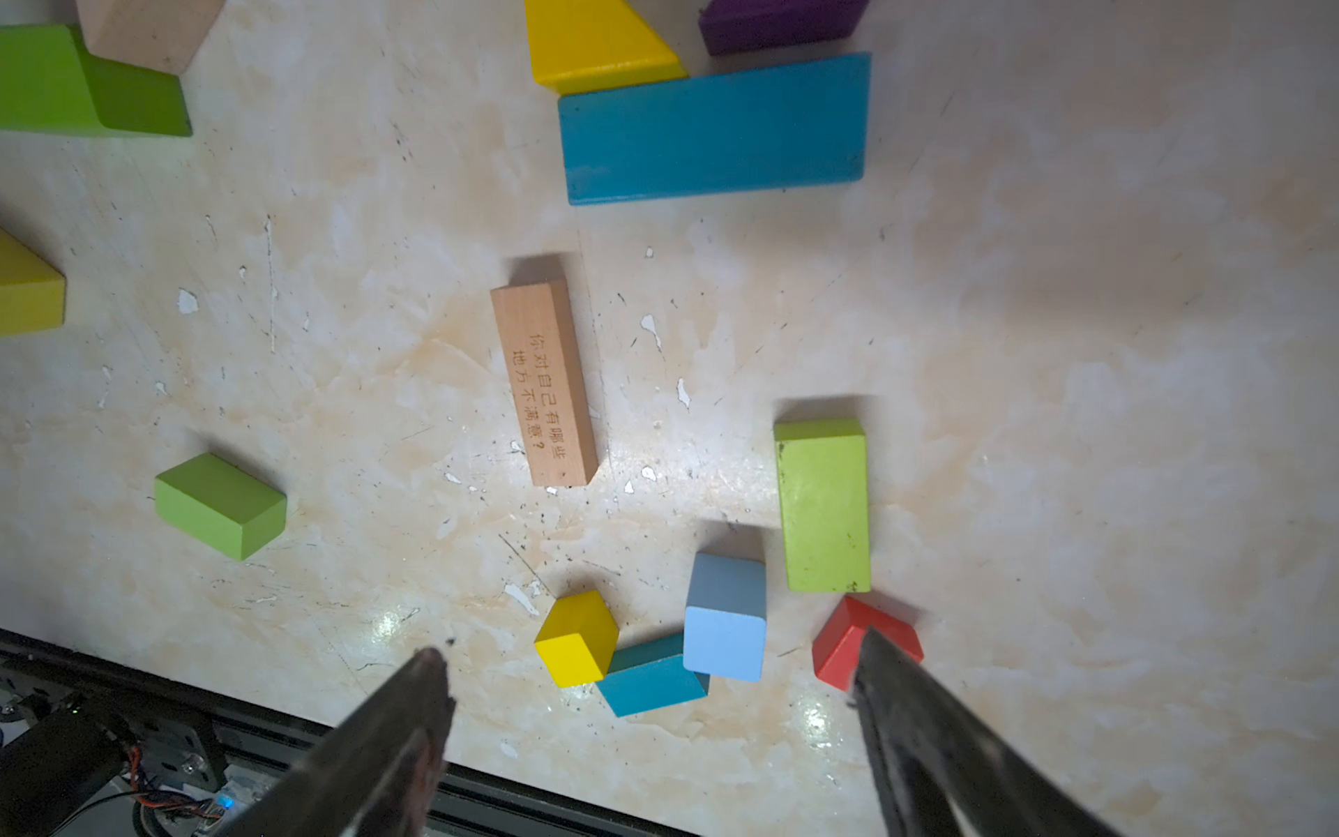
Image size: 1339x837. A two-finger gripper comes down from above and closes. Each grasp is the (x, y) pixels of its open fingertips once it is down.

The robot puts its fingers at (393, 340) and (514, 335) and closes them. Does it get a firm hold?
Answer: No

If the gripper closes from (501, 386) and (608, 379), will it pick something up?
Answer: Yes

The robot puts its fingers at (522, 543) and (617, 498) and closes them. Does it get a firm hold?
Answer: No

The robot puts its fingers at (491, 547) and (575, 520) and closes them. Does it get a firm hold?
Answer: No

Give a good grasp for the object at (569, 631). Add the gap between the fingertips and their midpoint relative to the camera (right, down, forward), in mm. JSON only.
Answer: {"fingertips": [[525, 642], [653, 611]], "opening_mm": 73, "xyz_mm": [-33, 98, 224]}

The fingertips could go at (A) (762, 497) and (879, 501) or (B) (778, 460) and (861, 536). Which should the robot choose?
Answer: A

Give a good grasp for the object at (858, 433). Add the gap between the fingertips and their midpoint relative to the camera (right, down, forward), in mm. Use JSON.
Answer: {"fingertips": [[752, 504], [895, 496]], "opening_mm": 52, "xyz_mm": [64, 34, 180]}

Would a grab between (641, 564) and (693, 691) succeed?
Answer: No

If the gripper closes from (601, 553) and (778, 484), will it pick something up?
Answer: No

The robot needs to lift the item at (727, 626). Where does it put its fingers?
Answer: [[667, 589], [791, 608]]

